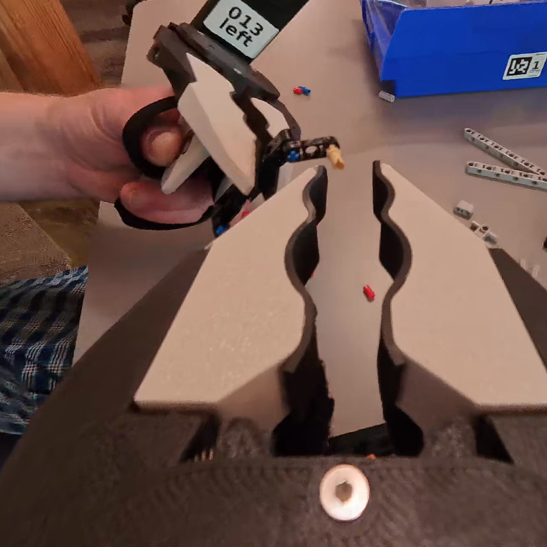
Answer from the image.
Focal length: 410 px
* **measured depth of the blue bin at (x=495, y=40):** 33 cm
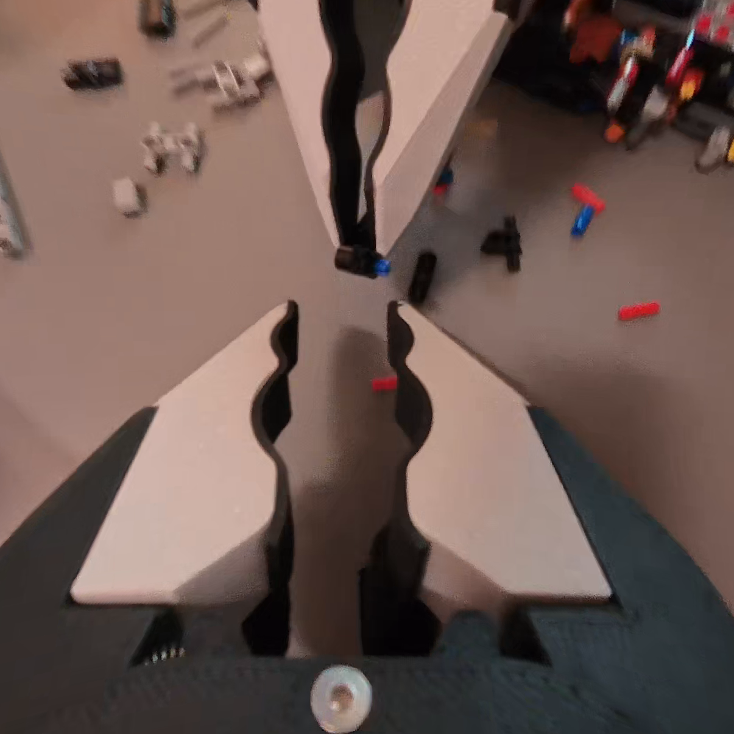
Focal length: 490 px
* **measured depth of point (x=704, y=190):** 22 cm
